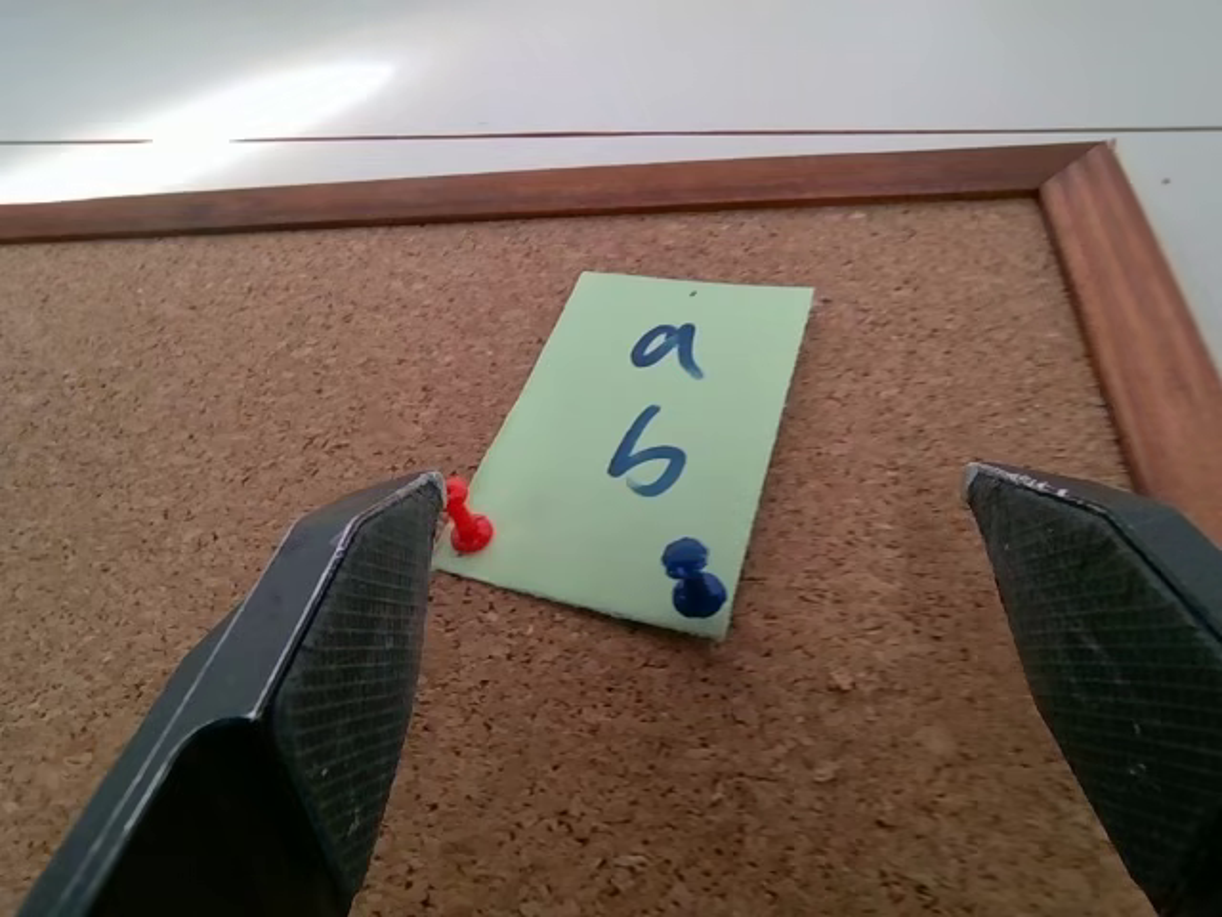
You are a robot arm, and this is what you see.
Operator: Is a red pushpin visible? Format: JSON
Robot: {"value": true}
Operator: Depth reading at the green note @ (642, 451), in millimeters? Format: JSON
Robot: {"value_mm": 140}
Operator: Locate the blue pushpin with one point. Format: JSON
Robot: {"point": [695, 579]}
